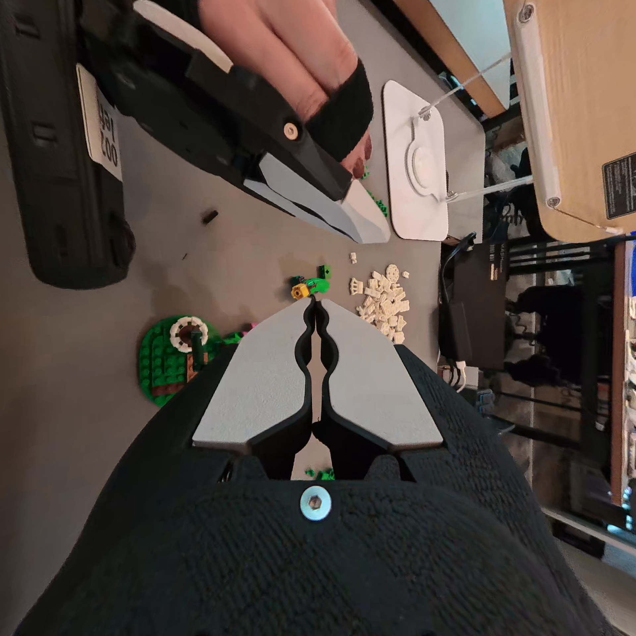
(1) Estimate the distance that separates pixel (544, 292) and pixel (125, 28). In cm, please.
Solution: Approx. 235.5 centimeters.
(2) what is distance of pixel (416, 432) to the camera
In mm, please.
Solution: Approx. 67 millimeters.
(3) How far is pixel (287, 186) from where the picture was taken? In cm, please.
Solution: Approx. 13.3 centimeters.
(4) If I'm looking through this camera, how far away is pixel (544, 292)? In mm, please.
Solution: Approx. 1813 millimeters.
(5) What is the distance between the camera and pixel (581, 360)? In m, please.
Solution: Approx. 1.280 meters.
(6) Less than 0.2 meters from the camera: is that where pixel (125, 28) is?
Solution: Yes.
